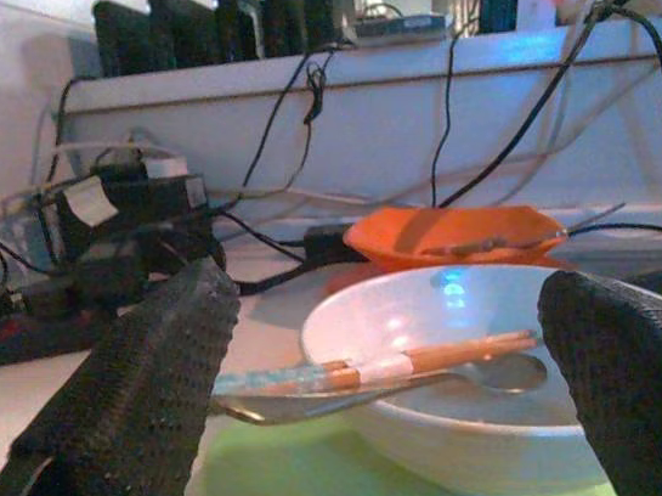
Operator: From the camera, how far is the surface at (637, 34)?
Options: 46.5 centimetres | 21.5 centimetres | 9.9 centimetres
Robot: 46.5 centimetres
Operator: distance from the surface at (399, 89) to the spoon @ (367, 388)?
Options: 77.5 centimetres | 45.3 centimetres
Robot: 45.3 centimetres
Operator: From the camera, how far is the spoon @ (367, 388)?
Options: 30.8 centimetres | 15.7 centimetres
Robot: 15.7 centimetres
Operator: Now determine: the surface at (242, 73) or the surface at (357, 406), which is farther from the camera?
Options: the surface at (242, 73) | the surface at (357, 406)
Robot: the surface at (242, 73)
